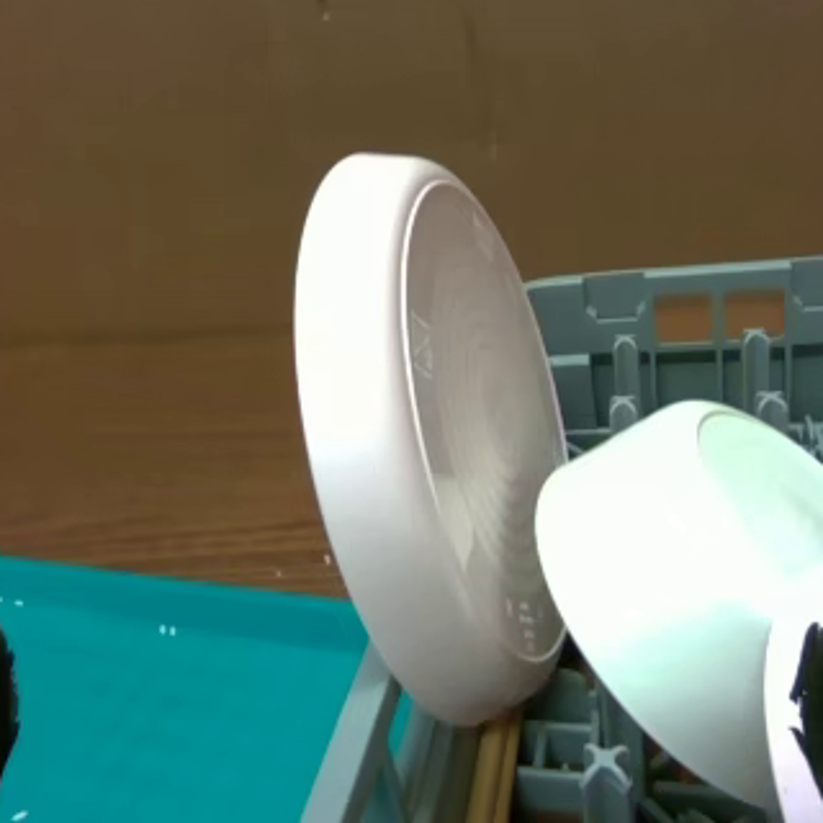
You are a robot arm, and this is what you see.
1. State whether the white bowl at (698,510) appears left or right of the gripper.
Hmm, right.
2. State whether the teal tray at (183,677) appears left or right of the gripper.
Hmm, left.
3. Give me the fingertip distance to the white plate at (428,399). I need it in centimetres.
I'd put it at 11.9 centimeters.
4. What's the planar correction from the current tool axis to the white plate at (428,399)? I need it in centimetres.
Go 0.5 centimeters to the right and 2.7 centimeters down.
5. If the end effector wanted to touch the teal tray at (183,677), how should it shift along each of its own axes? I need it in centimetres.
In the end effector's own frame, reaching the teal tray at (183,677) takes a move of 9.6 centimeters to the left, 20.0 centimeters down and 19.2 centimeters forward.
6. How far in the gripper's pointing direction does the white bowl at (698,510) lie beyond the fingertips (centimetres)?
10.4 centimeters.
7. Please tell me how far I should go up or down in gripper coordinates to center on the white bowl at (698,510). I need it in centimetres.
In gripper coordinates, the vertical correction needed to align with the white bowl at (698,510) is 5.2 centimeters down.
